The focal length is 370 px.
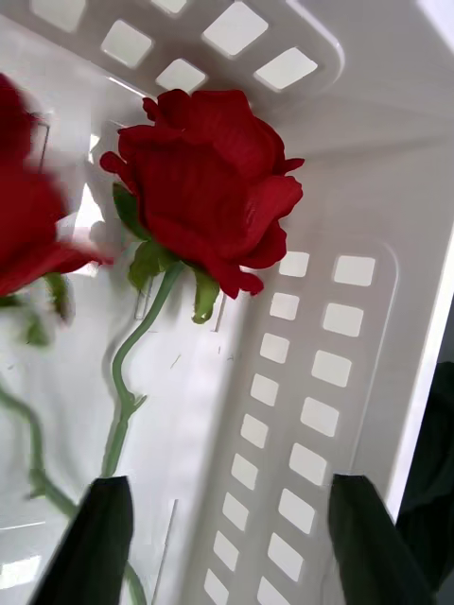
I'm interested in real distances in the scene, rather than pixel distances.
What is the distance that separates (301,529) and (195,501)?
76mm

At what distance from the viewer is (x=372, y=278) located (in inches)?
6.63

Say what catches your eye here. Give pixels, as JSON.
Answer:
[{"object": "rose", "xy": [208, 183]}]

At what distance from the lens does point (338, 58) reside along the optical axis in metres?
0.127

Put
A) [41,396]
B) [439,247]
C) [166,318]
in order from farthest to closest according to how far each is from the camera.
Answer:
[166,318], [41,396], [439,247]

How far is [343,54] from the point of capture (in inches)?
4.89

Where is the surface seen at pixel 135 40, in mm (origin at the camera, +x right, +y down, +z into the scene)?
(-32, -99, 138)

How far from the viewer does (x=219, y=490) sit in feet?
0.735

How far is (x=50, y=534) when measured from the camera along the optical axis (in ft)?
0.600

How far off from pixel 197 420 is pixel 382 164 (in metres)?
0.167

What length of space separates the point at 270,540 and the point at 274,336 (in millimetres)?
105

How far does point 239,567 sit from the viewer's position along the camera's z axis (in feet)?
0.657

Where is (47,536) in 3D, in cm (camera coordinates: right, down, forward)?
(-8.6, 11.6, 18.2)

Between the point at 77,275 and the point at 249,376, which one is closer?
the point at 77,275

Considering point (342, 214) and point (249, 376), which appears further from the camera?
point (249, 376)

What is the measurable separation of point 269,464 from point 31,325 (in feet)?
0.455

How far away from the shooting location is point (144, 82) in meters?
0.165

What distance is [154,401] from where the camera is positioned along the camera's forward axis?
203mm
